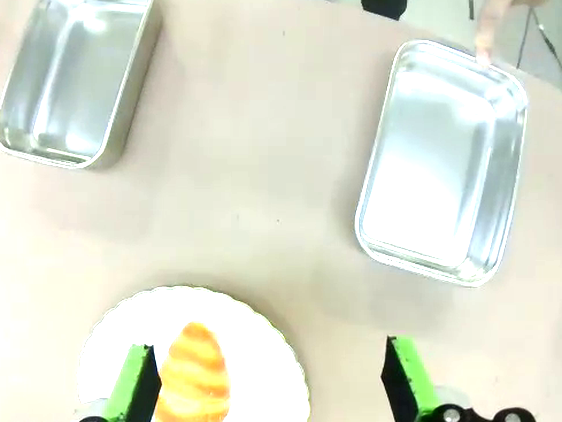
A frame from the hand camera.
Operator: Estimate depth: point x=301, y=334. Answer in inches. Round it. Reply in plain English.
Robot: Maybe 14 in.
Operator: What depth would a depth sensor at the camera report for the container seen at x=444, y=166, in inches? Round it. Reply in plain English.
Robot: It's roughly 14 in from the lens.
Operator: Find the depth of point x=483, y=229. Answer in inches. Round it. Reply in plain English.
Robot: Roughly 13 in.
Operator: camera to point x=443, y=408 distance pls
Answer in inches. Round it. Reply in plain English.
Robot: About 4 in from the camera.
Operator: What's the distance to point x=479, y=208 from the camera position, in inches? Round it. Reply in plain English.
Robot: I'd estimate 14 in.
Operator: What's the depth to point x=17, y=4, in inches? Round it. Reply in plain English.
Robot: 15 in from the camera.
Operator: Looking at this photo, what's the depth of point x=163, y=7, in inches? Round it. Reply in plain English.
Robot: Approximately 15 in.
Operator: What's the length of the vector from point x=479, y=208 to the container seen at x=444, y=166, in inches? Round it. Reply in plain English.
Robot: About 2 in apart.
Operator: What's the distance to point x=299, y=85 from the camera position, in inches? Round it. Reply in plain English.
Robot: Its depth is about 14 in.
